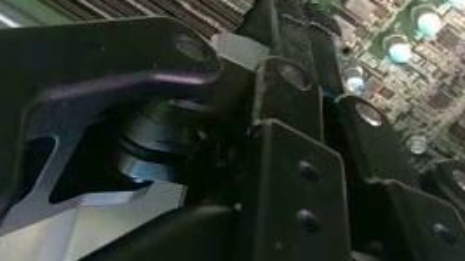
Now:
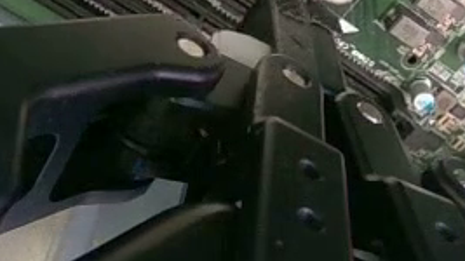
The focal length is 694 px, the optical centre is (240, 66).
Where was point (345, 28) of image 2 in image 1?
hidden
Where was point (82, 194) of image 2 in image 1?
on the gripper
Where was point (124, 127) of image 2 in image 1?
on the gripper
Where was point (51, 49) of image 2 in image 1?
on the gripper
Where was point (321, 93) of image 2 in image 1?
on the gripper
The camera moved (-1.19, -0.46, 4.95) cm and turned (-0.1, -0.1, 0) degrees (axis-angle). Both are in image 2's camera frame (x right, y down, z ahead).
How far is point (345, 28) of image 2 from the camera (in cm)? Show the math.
Match in image 1: hidden, so can't triangulate
Depth ≈ 20.1 cm
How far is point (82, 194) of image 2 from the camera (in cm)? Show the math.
Match in image 1: it moves with the camera, so can't triangulate
Depth ≈ 10.2 cm
